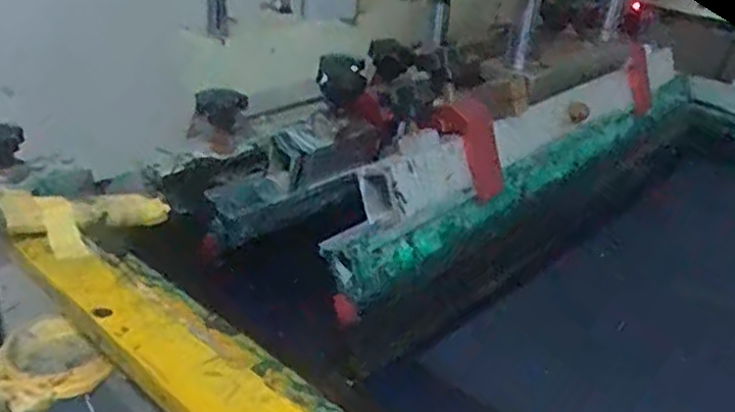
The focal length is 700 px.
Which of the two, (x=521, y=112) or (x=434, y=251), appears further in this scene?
(x=521, y=112)

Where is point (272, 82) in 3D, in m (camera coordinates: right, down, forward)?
(-0.102, -0.133, 0.748)

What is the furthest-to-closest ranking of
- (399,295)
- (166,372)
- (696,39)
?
(696,39) → (399,295) → (166,372)

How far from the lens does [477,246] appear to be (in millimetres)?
533

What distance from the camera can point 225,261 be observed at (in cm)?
54.6

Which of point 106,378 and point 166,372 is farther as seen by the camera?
point 106,378

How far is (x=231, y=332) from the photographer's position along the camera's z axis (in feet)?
1.520

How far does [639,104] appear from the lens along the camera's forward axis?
72.8 cm

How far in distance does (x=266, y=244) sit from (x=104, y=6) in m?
0.907

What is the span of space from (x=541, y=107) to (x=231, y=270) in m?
0.284

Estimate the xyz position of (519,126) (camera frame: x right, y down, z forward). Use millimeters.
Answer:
(120, -63, 552)

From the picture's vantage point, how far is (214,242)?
0.537m

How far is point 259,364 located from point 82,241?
16.1 cm

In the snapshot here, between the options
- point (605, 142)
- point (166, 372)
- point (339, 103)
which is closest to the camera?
point (166, 372)

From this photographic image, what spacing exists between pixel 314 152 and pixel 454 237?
0.128 metres

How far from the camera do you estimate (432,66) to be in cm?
50.3

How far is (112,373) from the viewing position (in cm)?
57.6

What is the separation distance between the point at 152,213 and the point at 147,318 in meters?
0.143

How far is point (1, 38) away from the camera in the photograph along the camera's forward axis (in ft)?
3.740

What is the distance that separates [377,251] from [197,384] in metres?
0.140

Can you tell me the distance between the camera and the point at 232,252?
21.45 inches

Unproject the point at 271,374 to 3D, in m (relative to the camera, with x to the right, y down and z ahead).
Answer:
(-0.058, 0.102, 0.419)

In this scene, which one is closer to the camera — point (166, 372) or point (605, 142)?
point (166, 372)
